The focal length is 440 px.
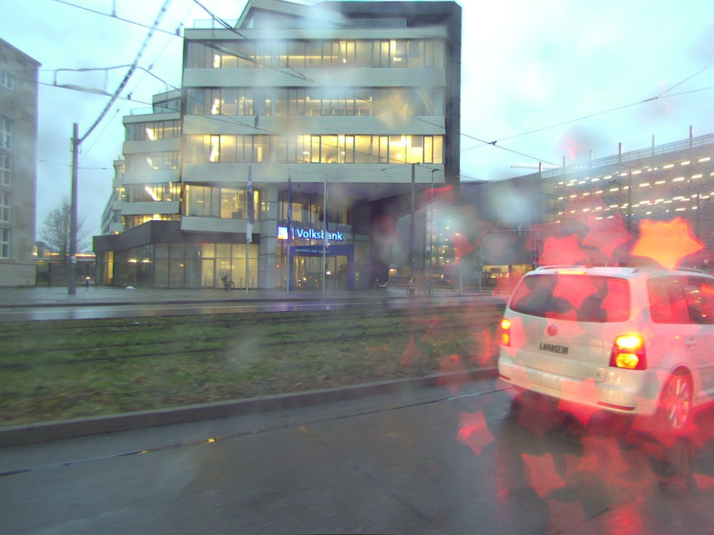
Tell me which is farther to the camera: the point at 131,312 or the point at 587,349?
the point at 131,312

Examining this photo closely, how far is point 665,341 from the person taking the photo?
429 centimetres

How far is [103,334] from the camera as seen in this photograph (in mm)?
9271

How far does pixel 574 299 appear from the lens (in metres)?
4.55

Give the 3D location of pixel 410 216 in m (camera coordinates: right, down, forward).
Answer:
(3.73, -3.46, 31.00)

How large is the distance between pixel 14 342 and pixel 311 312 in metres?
8.71

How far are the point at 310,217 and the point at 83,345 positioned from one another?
4358cm

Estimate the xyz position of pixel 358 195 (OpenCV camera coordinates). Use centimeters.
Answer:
(11, -657, 4154)

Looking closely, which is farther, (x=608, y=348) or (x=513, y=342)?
(x=513, y=342)

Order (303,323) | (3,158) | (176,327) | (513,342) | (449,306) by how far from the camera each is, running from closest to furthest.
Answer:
(513,342) → (176,327) → (303,323) → (449,306) → (3,158)

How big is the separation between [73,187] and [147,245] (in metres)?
15.5

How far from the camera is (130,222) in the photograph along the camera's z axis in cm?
5466

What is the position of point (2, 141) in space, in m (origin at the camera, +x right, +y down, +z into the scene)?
(-23.42, -8.04, 28.57)

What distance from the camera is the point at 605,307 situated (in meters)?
4.32

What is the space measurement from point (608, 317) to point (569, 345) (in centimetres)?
44

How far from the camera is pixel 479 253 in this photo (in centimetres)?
3816

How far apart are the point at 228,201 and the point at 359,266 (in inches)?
542

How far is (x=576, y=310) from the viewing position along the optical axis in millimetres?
4576

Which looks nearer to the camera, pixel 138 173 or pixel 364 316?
pixel 364 316

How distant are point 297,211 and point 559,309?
46278mm

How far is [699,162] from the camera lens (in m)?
70.0

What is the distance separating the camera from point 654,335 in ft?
13.9

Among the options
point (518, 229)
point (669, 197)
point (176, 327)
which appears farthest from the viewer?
point (669, 197)
